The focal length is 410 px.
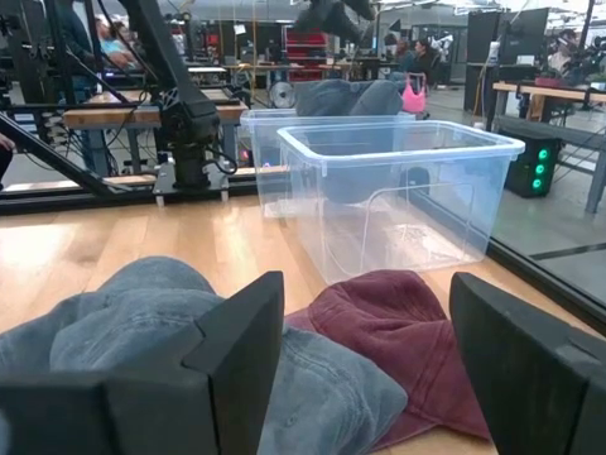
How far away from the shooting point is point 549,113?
3385 millimetres

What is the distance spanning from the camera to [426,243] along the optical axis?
0.462m

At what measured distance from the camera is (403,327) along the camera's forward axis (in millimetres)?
300

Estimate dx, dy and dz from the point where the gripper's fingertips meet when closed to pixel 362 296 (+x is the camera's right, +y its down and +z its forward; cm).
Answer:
(3.5, 4.1, 24.6)

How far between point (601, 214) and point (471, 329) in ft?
11.113

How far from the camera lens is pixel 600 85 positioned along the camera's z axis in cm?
269.5

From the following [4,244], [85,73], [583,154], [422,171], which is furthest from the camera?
[583,154]

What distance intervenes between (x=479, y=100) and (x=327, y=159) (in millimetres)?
3963

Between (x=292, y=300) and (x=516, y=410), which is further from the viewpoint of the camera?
(x=292, y=300)

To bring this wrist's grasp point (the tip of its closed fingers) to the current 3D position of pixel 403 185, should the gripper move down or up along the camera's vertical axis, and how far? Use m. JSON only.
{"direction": "up", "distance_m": 0.061}

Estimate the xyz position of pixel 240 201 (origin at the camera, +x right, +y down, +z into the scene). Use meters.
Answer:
(-0.106, -0.044, 0.713)

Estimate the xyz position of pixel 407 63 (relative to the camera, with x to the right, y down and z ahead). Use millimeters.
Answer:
(1141, -1787, 4413)

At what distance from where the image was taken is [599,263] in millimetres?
2141

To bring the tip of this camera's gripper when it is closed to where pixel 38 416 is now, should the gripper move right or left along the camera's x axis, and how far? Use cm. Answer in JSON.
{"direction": "left", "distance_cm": 4.0}

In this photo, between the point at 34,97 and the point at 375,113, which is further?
the point at 34,97

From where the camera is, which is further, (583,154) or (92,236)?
(583,154)

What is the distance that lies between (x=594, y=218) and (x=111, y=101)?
3155 millimetres

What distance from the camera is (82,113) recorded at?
2.084m

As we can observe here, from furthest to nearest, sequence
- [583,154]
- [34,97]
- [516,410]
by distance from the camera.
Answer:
[583,154], [34,97], [516,410]

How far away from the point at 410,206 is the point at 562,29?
156.31 inches

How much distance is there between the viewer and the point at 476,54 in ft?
12.369

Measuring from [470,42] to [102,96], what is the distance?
320.4 cm

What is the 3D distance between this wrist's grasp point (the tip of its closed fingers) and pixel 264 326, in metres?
0.033

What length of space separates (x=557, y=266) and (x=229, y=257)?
2167mm

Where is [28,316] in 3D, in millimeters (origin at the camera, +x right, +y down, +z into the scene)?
(-267, 87, 416)

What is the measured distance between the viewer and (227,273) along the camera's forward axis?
48.7 centimetres

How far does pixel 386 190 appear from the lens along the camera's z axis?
1.352ft
